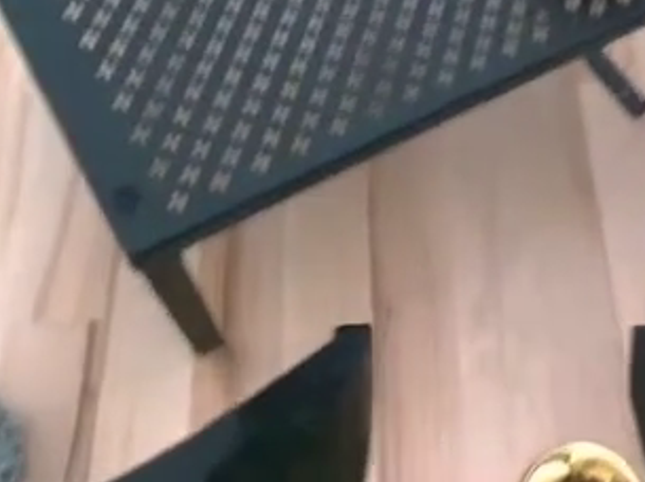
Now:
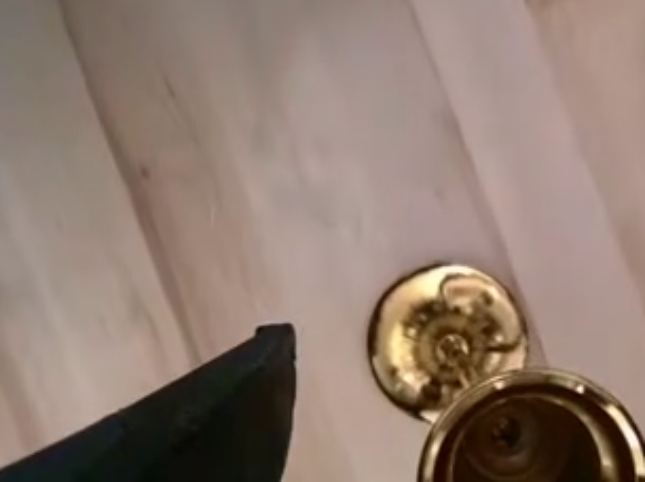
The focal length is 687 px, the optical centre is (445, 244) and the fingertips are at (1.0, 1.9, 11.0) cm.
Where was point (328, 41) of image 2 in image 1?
[542, 263]
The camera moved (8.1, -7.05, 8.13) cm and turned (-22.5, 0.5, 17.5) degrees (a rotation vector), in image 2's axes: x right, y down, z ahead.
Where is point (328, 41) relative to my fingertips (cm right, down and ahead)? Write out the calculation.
In image 1: (542, 263)
Lens distortion: small
Without the rotation = (542, 263) rotated by (22.5, -0.5, -17.5) degrees = (501, -47)
Parallax in x = 501 - 328 = 173 px
Pixels from centre = 501 - 445 = 56 px
Depth = (focal length * move right - pixels from centre * move ahead) / parallax = (687 * 8.1 - 56 * 8.13) / 173 = (5564.7 - 455.28) / 173 = 5109.42 / 173 = 29.5 cm
Right of the camera = (x - centre x) * depth / focal length = (328 - 445) * 29.5 / 687 = -5.0 cm
Down from the camera = (y - centre y) * depth / focal length = (41 - 244) * 29.5 / 687 = -8.7 cm
From the fingertips = (right, down, depth) - fingertips = (-5.0, -8.7, 29.5) - (1.0, 1.9, 11.0) = (-6.0, -10.6, 18.5) cm
Between the fingers? no
